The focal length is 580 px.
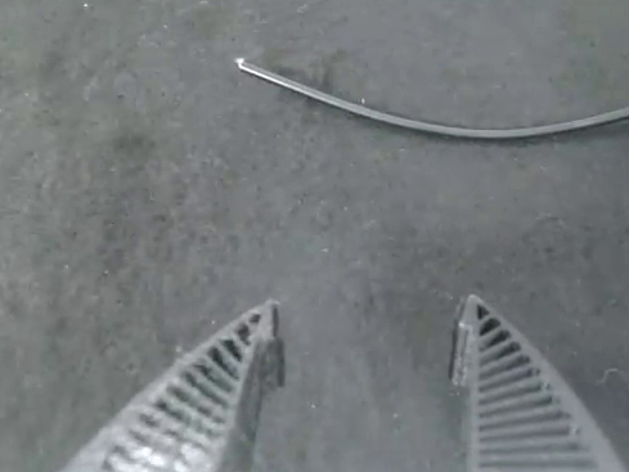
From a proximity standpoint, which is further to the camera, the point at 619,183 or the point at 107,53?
the point at 107,53

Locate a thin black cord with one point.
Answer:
(450,131)

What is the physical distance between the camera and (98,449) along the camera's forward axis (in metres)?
0.089

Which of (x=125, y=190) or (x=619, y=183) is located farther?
(x=125, y=190)

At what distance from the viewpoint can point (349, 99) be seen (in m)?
0.187

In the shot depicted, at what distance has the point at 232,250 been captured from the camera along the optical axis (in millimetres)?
179

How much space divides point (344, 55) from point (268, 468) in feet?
0.420

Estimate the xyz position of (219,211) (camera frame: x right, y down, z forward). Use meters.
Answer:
(-0.030, -0.008, 0.183)

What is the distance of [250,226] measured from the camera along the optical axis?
0.590ft

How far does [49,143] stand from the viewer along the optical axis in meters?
0.200

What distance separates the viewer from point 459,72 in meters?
0.183

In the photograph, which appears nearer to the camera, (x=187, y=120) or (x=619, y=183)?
(x=619, y=183)

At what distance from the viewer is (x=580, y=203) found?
16.5cm

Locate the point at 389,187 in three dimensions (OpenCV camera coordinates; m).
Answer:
(0.023, -0.015, 0.176)

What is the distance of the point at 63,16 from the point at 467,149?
15.0 centimetres

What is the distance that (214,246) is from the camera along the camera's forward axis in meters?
0.180

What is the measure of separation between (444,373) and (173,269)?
8.6cm

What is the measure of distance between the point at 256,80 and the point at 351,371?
0.099m
